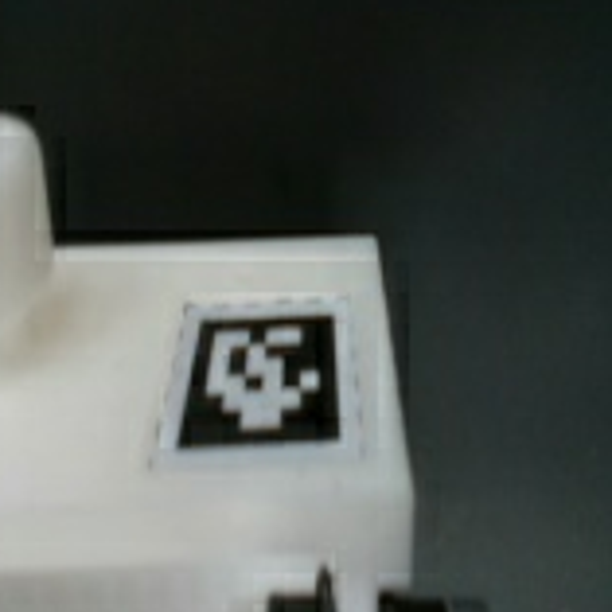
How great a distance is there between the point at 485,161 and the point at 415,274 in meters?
0.02

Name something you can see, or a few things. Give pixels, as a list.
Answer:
- tray [76,512]
- tag [263,383]

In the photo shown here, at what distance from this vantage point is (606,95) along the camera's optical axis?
11.6cm

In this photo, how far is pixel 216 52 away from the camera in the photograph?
12.3cm

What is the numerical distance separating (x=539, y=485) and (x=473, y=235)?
0.113 feet

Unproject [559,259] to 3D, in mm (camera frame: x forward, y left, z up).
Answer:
(122, -51, 5)

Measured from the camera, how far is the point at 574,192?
0.393 ft

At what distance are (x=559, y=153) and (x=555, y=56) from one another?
0.035 feet

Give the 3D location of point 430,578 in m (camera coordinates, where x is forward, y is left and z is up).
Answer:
(0.137, -0.028, -0.034)

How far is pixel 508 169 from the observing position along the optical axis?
0.12 m

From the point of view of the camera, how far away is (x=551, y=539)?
0.434ft

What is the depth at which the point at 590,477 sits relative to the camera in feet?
0.42

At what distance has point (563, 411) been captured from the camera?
0.13 metres

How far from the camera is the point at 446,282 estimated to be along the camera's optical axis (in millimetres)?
125
